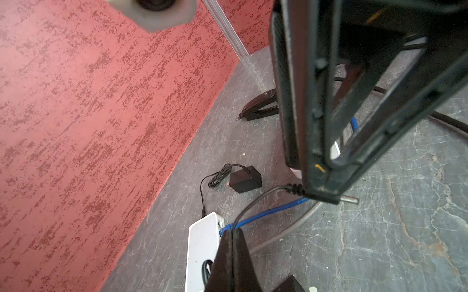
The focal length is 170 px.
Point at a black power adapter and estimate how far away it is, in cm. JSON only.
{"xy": [246, 178], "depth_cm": 28.3}
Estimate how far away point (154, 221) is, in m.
0.45
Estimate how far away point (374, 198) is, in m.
0.19
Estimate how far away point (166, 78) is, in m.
0.55
